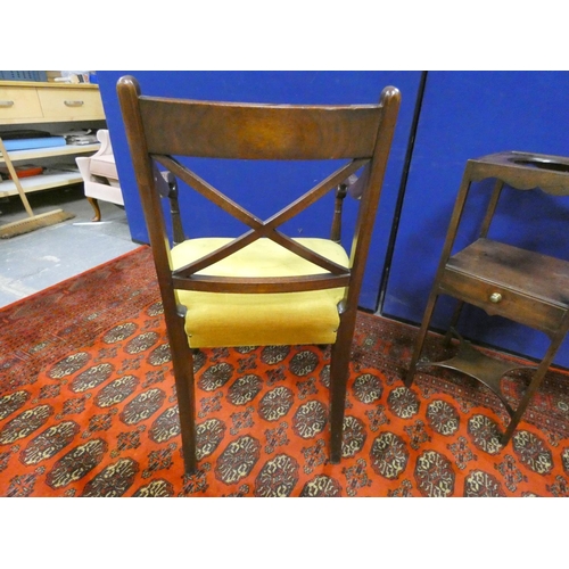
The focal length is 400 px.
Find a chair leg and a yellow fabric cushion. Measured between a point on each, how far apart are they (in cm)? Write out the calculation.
Chair leg: pixel (184, 393), depth ≈ 101.9 cm
Yellow fabric cushion: pixel (261, 306), depth ≈ 94.9 cm
Difference in the image plane ≈ 29.6 cm
Depth difference = 101.9 - 94.9 = 7.0 cm
Distance = √(difference in the image plane² + depth difference²) = √(29.6² + 7.0²) = 30.4 cm
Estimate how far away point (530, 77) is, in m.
1.180
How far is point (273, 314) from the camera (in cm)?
94.8
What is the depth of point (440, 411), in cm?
133.3
